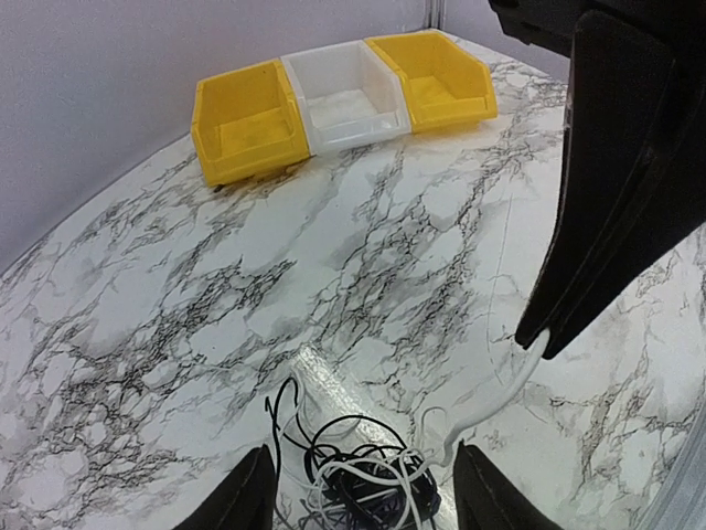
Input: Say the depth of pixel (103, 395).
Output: around 283 mm
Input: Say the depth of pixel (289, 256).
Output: around 354 mm
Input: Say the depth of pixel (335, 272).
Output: around 340 mm
